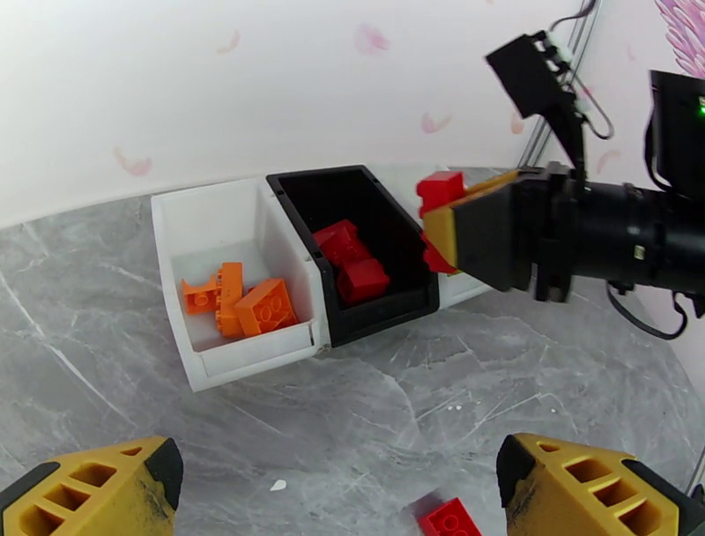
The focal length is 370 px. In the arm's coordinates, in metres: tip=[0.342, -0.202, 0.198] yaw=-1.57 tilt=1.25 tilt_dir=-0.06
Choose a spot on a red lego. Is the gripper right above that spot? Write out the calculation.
Red lego: pixel (451, 520)
Where the gripper would land: (294, 522)
Gap right in the picture ≈ 0.119 m
Gap up in the picture ≈ -0.004 m
Picture right, in the arm's axes = (cos(yaw), sin(yaw)) = (cos(-1.57), sin(-1.57)) = (0.001, -1.000)
Picture up, in the arm's axes = (-sin(yaw), cos(yaw)) = (1.000, 0.001)
Move = gap right × picture right + gap up × picture up = 0.119 × (0.001, -1.000) + (-0.004) × (1.000, 0.001) = (-0.004, -0.119) m
New position = tip + move = (0.342, -0.202) + (-0.004, -0.119) = (0.338, -0.321) m
Length of the move = √((-0.004)² + (-0.119)²) = 0.119 m
Lined up (within 0.02 m)? 0.119 ≥ 0.02, so no
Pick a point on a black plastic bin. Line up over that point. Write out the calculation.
Black plastic bin: pixel (319, 197)
Where the gripper would land: (294, 522)
Gap right in the picture ≈ -0.001 m
Gap up in the picture ≈ 0.322 m
Picture right, in the arm's axes = (cos(yaw), sin(yaw)) = (cos(-1.57), sin(-1.57)) = (0.001, -1.000)
Picture up, in the arm's axes = (-sin(yaw), cos(yaw)) = (1.000, 0.001)
Move = gap right × picture right + gap up × picture up = -0.001 × (0.001, -1.000) + 0.322 × (1.000, 0.001) = (0.322, 0.001) m
New position = tip + move = (0.342, -0.202) + (0.322, 0.001) = (0.664, -0.201) m
Length of the move = √(0.322² + 0.001²) = 0.322 m
Lined up before moving (within 0.02 m)? 0.322 ≥ 0.02, so no
